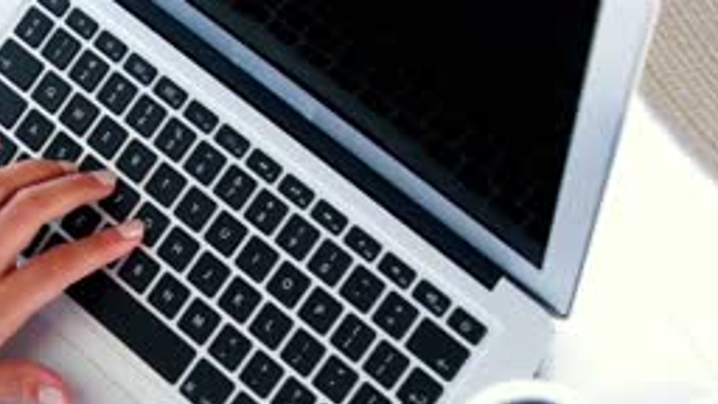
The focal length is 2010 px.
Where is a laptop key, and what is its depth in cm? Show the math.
Pixel: (133, 326)
Edges: (79, 281), (186, 368)
Size in pixels = sqrt((186 - 79)**2 + (368 - 281)**2) = 138 px
Real size ~ 6.4 cm
Depth = focal length * real size / size in pixels = 2010 * 6.4 / 138 = 93.2 cm
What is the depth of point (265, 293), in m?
0.919
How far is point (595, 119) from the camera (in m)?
0.715
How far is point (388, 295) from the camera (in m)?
0.904
